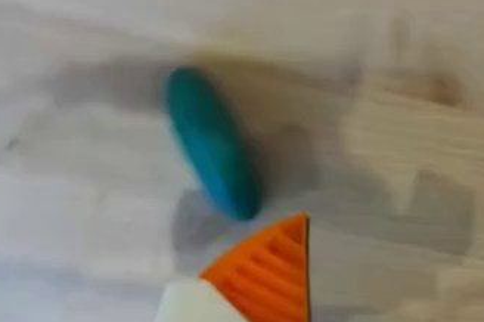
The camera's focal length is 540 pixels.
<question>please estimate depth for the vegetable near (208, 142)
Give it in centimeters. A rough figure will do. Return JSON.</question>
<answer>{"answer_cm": 28}</answer>
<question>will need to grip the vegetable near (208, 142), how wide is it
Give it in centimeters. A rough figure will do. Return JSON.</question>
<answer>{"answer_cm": 3}</answer>
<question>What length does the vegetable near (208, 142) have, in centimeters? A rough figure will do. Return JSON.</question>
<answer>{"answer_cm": 9}</answer>
